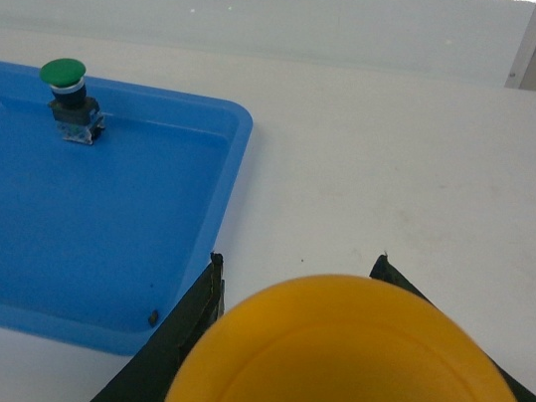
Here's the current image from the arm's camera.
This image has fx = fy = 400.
Query: the green button near (x=62, y=72), width
Measure in centimeters.
Result: approximately 3.8 cm
